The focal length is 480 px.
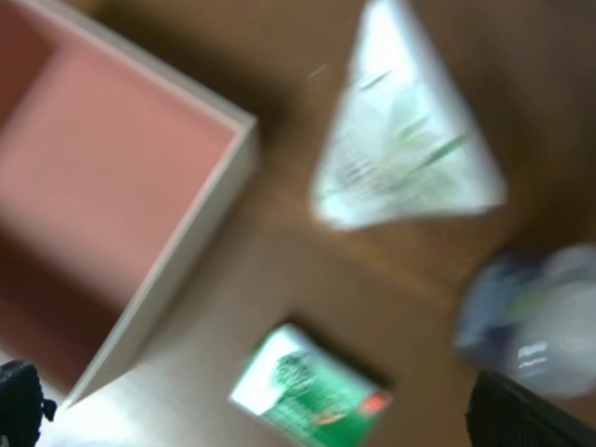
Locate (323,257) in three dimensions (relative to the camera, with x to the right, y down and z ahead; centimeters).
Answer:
(1.8, 2.5, 35.2)

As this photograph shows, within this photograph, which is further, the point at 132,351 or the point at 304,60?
the point at 304,60

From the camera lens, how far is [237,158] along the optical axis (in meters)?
0.281

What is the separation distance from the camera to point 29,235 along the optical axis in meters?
0.346

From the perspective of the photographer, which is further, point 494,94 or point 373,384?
point 494,94

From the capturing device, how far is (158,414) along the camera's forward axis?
33.6 centimetres

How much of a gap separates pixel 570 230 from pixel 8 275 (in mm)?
418

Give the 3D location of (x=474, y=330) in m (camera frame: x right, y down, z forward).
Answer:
(0.113, 0.070, 0.318)

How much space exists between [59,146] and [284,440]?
0.280 meters

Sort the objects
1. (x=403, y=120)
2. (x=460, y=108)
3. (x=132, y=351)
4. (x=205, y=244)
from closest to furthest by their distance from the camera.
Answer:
(x=403, y=120) → (x=132, y=351) → (x=205, y=244) → (x=460, y=108)

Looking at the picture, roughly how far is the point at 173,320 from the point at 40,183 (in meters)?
0.150

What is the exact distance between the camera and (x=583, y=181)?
364 millimetres

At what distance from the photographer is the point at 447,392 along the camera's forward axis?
344 millimetres

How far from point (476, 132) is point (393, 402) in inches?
8.11

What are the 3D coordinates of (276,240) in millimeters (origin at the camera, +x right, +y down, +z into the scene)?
(-17, 13, 352)

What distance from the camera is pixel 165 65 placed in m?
0.365

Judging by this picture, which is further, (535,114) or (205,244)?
(535,114)

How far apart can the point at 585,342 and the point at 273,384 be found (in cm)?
17.8

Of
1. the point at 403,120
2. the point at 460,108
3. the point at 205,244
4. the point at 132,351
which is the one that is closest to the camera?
the point at 403,120

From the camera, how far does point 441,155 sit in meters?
0.161

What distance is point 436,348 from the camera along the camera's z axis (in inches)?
13.67

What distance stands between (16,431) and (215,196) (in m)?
0.206

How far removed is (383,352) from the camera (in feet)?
1.135
